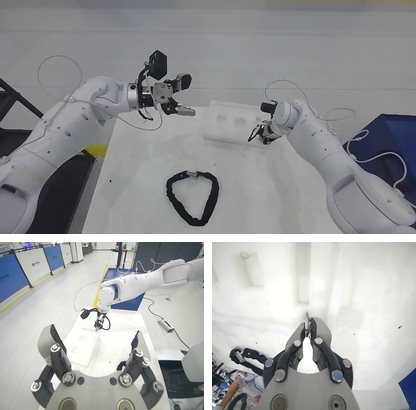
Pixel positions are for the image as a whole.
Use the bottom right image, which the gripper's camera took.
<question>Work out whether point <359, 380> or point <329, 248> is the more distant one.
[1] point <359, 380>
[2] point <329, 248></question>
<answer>1</answer>
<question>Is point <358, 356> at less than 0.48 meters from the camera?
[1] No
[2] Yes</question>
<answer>2</answer>
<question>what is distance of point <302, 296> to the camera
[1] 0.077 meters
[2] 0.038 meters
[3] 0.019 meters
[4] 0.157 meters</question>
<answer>4</answer>
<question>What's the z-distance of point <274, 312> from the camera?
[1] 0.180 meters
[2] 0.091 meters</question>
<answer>1</answer>
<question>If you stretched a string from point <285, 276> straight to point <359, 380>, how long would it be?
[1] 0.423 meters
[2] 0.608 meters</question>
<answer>1</answer>
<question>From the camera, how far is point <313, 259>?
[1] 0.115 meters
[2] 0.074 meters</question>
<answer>1</answer>
